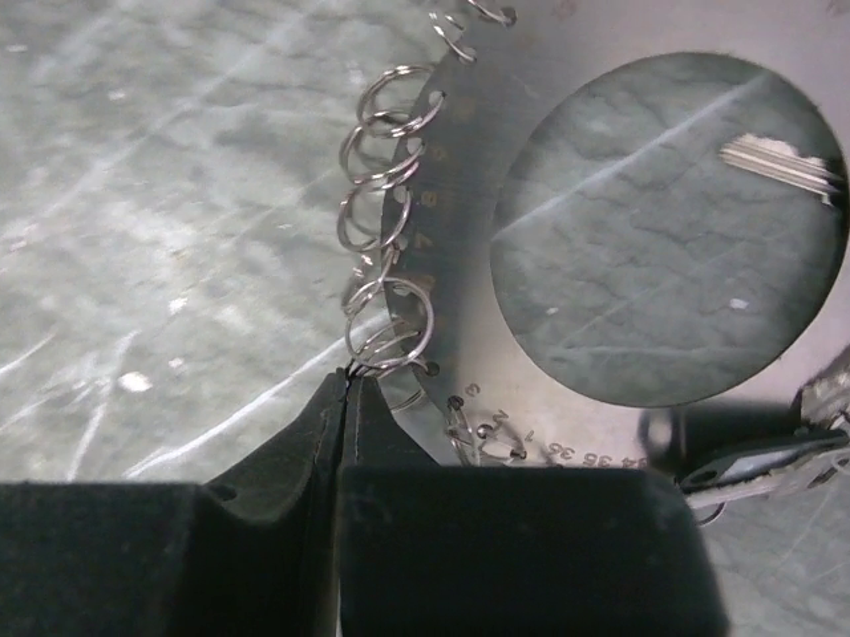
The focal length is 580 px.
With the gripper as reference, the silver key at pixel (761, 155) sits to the right.
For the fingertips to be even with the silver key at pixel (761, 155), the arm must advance 40 millimeters.
